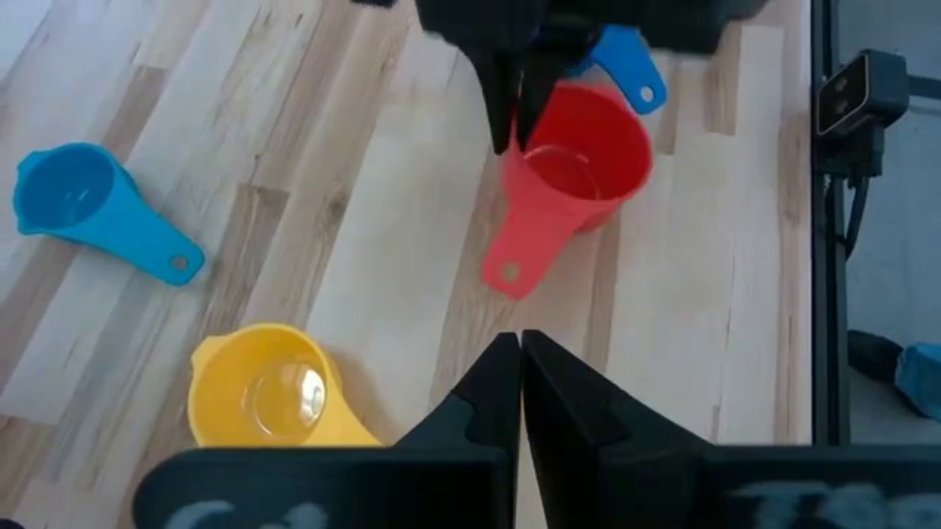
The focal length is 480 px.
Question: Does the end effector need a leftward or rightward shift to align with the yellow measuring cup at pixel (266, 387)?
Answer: left

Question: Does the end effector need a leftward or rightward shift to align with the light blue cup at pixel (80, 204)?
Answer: left

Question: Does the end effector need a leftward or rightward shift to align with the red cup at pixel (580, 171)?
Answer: right

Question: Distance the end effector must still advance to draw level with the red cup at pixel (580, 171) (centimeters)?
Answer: 24 centimeters

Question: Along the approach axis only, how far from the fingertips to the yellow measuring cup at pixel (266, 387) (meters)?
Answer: 0.16 meters

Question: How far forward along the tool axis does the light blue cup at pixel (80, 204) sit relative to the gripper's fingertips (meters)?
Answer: 0.24 meters

